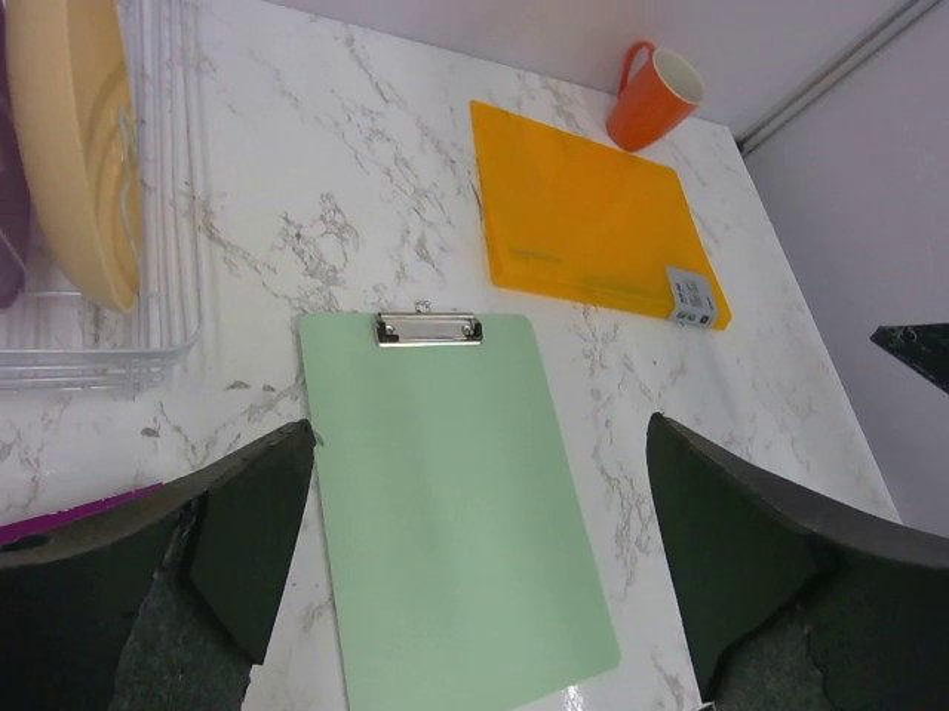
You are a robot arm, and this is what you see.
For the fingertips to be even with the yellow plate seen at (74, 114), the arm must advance 6 inches.
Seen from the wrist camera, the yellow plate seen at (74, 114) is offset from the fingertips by 7 inches to the left.
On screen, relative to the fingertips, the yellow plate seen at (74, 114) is higher.
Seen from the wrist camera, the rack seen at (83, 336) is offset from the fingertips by 10 inches to the left.
